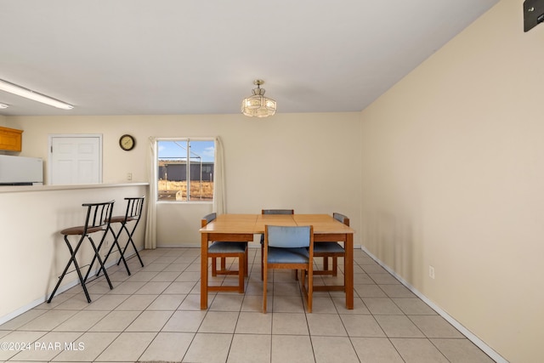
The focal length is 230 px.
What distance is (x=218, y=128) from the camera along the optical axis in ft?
14.7

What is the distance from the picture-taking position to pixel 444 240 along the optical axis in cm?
219

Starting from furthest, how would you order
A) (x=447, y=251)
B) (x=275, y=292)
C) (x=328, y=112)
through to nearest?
(x=328, y=112) → (x=275, y=292) → (x=447, y=251)

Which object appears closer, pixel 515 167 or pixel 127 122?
pixel 515 167

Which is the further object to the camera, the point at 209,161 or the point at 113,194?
the point at 209,161

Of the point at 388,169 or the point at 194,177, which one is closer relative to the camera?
the point at 388,169

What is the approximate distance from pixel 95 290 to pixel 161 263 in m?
0.96

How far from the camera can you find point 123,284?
9.66ft

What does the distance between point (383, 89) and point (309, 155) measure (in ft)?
5.32

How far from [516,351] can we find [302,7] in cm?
278

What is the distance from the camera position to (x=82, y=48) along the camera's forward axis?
225 cm

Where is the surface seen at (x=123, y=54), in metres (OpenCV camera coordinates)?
(-1.50, -1.28, 2.36)

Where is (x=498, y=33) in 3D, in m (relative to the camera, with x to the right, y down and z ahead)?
(1.63, -1.06, 1.67)

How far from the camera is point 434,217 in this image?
233 centimetres

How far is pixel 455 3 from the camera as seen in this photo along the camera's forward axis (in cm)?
168

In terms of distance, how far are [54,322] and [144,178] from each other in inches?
109

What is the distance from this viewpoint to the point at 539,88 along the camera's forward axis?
1.41m

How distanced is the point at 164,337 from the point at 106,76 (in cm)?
297

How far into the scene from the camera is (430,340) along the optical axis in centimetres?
190

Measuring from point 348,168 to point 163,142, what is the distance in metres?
3.62

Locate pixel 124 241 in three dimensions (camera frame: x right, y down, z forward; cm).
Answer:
(-242, 99, 383)

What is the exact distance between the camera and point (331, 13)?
1771 mm

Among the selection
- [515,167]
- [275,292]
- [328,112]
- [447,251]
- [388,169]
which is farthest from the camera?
[328,112]
